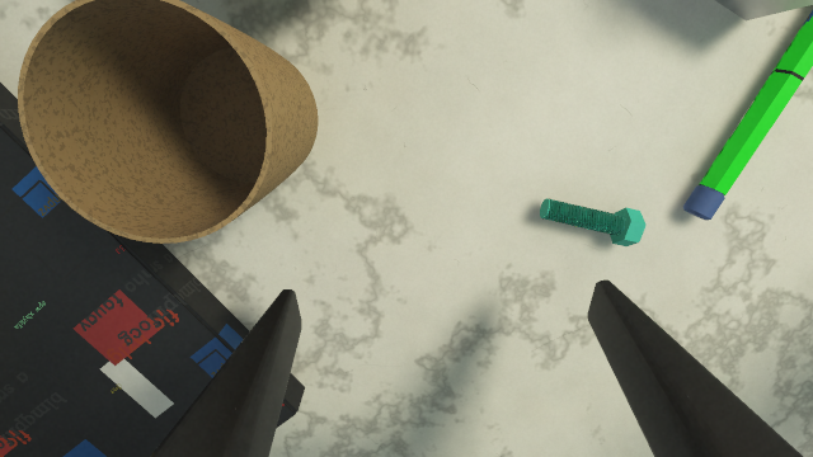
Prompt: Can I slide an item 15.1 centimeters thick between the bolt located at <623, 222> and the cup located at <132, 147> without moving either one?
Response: No.

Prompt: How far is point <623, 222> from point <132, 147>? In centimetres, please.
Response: 16.3

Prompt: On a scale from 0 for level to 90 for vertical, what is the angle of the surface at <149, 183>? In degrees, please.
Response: 89

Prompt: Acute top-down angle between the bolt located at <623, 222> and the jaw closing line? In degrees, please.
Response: 15

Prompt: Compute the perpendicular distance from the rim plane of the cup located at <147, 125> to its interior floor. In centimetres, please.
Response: 6.6

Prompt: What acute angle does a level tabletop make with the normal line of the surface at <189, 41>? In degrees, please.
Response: 2

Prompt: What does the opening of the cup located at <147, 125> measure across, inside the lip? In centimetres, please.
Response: 4.9

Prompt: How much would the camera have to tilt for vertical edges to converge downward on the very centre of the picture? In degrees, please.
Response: 16

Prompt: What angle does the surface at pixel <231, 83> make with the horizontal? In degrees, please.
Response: 0

